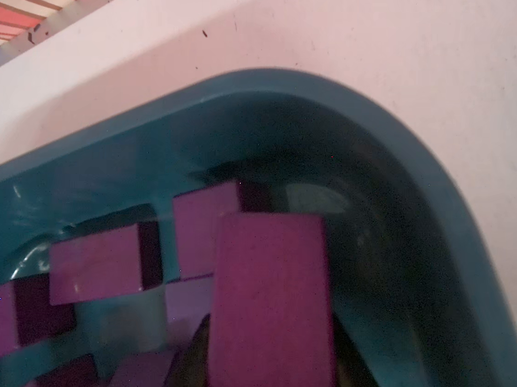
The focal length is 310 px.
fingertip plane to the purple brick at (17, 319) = 3.6 centimeters
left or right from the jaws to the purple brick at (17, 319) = left
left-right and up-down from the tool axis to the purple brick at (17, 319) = 12.1 centimeters to the left / 4.4 centimeters down
